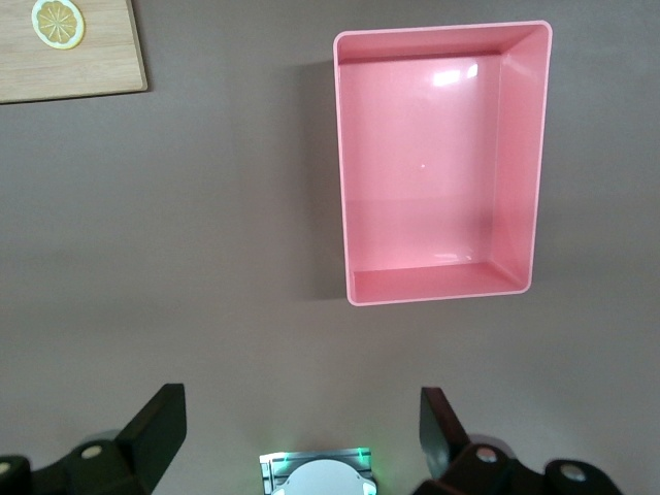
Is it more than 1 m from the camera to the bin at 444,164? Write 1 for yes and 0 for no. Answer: 0
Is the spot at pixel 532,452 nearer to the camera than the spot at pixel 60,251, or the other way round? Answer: The spot at pixel 60,251.
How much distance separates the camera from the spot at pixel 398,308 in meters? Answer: 0.631 m.
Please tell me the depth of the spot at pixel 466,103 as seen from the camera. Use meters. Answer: 0.548 m.
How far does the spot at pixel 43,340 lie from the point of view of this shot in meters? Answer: 0.619 m.
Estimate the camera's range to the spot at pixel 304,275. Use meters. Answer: 0.609 m.
